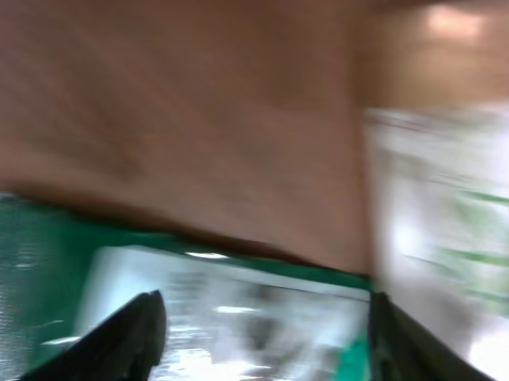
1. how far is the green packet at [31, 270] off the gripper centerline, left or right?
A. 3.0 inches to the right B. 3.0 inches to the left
B
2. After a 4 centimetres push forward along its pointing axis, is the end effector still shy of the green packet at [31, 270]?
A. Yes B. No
B
